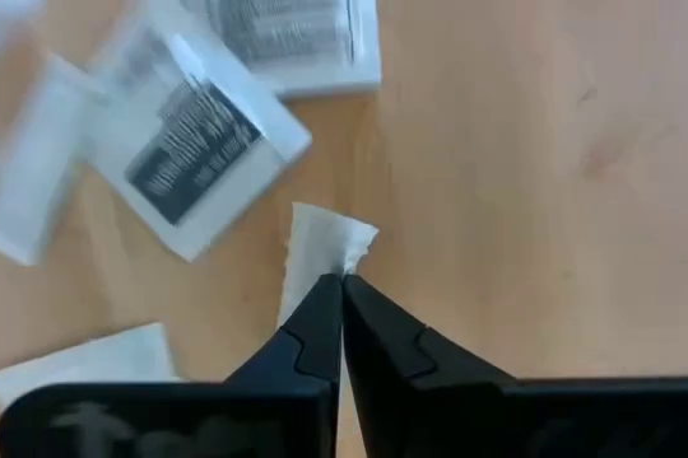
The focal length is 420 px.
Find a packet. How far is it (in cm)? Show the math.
Location: (198, 138)
Edge pixels: (102, 49), (251, 201)
Size in the image = √((251 - 102)² + (201 - 49)²) = 213 px
Physical size ≈ 5.8 cm
Depth = focal length · physical size / size in the image = 420 · 5.8 / 213 = 11.4 cm
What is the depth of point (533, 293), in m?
0.115
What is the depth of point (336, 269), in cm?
11.5
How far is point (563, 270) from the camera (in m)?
0.113
